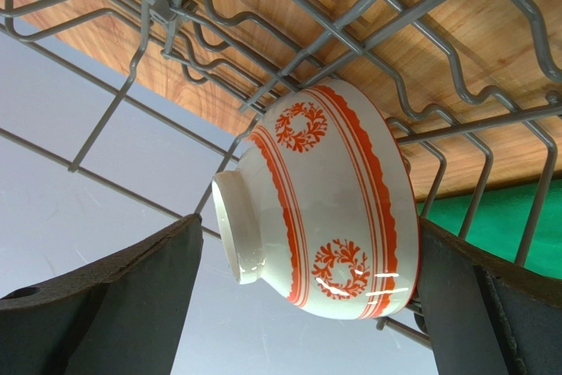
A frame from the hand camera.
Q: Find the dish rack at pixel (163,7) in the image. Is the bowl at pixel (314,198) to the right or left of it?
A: right
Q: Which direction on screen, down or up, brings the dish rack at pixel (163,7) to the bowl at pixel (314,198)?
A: down
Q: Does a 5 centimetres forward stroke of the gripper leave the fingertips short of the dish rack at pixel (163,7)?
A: yep
